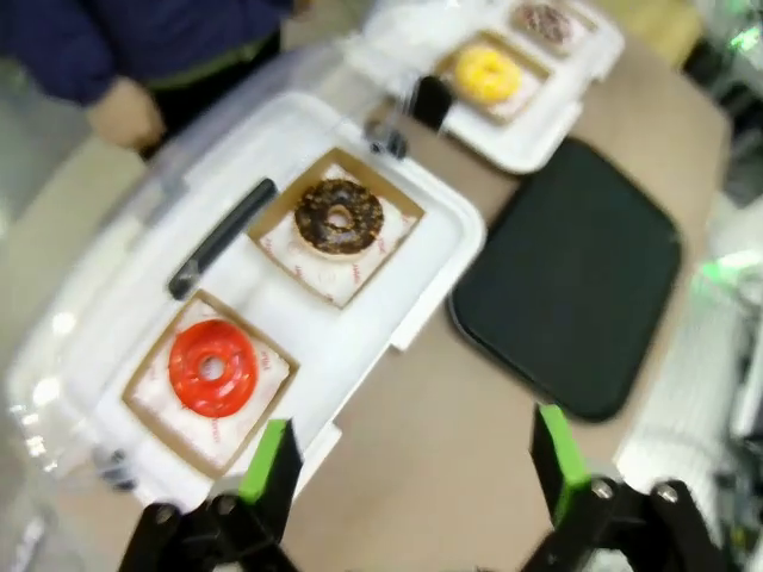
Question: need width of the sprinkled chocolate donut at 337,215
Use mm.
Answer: Around 88 mm.

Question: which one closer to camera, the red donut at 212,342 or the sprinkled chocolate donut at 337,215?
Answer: The red donut.

